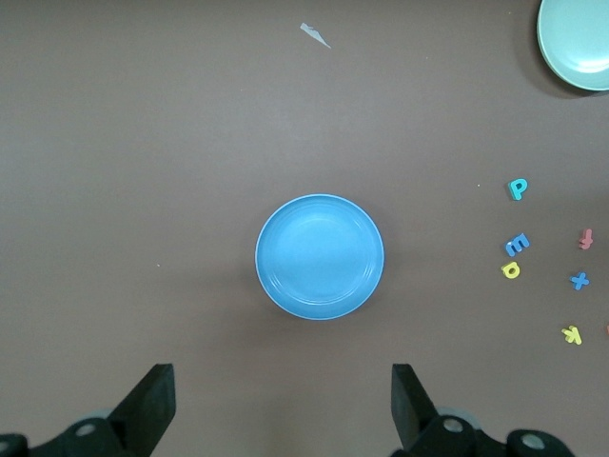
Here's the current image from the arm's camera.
Is the blue plate at (x=320, y=256) leftward or rightward of the gripper? Answer: Easy: right.
What's the range from the camera to the blue plate at (x=320, y=256)? Answer: Close to 58.3 centimetres.
